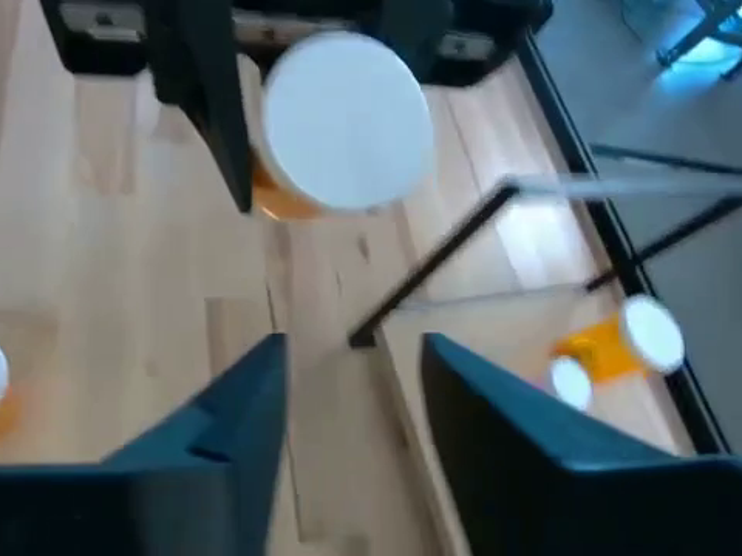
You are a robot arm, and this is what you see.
**remaining TCP advance to the cap? I need it in mm. Return JSON.**
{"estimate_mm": 37}

**What's the tool-frame vertical offset between the gripper's line and the cap? I need it in mm. Return JSON. Count up as positive.**
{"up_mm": 49}

